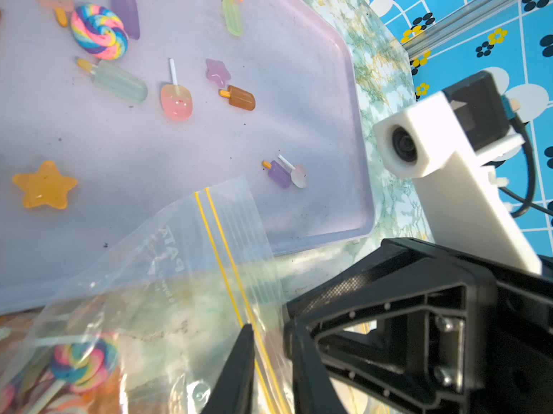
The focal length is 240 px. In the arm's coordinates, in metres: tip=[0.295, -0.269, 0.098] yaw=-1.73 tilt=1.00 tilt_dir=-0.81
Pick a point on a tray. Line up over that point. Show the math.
Tray: pixel (9, 101)
Spot straight below the gripper: (178, 311)
Offset right in the image ≈ -0.095 m
Offset up in the image ≈ 0.097 m
Image right, in the arm's axes = (cos(yaw), sin(yaw)) = (cos(-1.73), sin(-1.73)) = (-0.159, -0.987)
Image up, in the arm's axes = (-sin(yaw), cos(yaw)) = (0.987, -0.159)
Move = offset right × image right + offset up × image up = -0.095 × (-0.159, -0.987) + 0.097 × (0.987, -0.159) = (0.111, 0.078) m
New position = tip + move = (0.295, -0.269) + (0.111, 0.078) = (0.406, -0.191) m
Distance to move = √(0.111² + 0.078²) = 0.136 m
Lined up before moving (within 0.02 m)? 0.136 ≥ 0.02, so no
